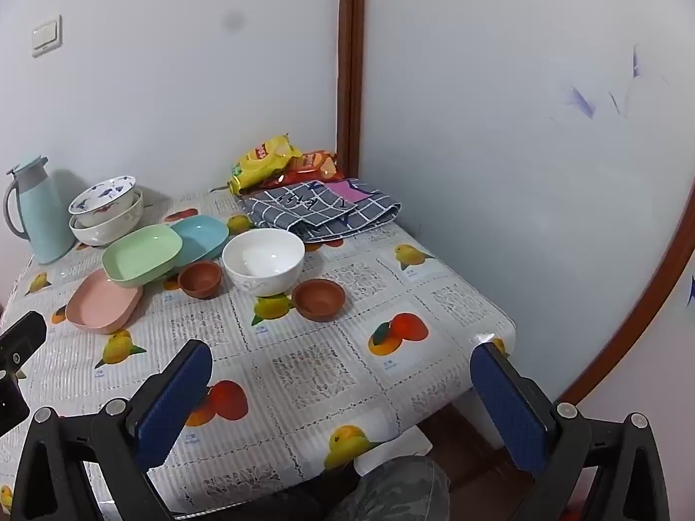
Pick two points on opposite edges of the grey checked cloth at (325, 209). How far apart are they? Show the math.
Real size ≈ 27.9 cm
Edge pixels: (253, 223), (392, 198)
Apparent size = √((392 - 253)² + (223 - 198)²) = 141 px
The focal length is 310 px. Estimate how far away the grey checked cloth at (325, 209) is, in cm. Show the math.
Depth = focal length · real size / apparent size = 310 · 27.9 / 141 = 61.3 cm
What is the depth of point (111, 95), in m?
0.491
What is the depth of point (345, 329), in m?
0.397
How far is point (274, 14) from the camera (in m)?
0.586
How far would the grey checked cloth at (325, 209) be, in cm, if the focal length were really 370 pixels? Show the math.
Depth = focal length · real size / apparent size = 370 · 27.9 / 141 = 73.2 cm
